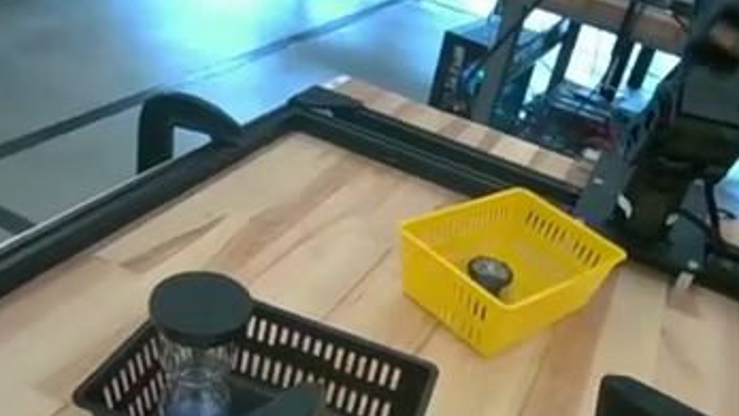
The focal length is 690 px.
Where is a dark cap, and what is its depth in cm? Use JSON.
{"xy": [201, 304], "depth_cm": 31.4}
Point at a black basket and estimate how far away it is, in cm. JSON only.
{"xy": [375, 382], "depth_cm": 39.7}
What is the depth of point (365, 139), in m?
0.710
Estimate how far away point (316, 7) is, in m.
4.083
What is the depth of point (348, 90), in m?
0.814
